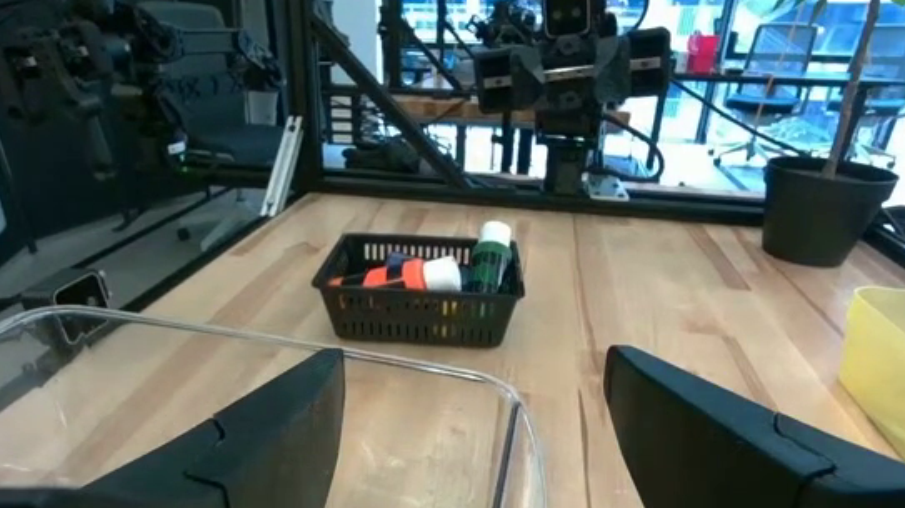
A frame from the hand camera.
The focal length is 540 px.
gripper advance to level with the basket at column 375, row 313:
0.279 m.
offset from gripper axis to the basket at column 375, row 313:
Left by 0.057 m, then down by 0.106 m.
